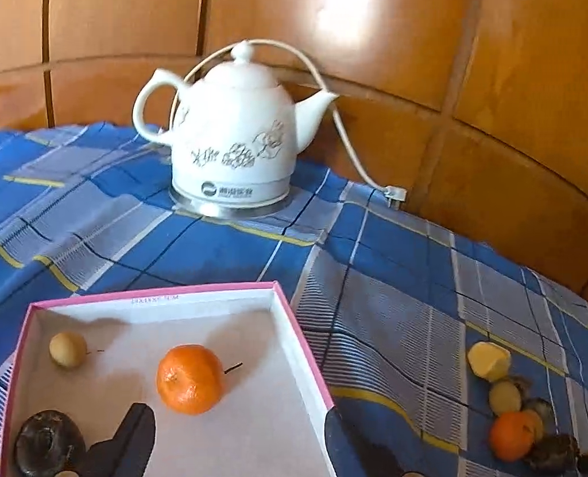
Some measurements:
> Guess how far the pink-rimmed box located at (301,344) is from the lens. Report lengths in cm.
~21.9cm.
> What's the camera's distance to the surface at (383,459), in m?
~0.078m.
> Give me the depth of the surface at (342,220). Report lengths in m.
~0.444m.
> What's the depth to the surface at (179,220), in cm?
~37.3cm.
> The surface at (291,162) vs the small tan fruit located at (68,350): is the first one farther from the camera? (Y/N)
Y.
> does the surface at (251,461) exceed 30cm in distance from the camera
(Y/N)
N.
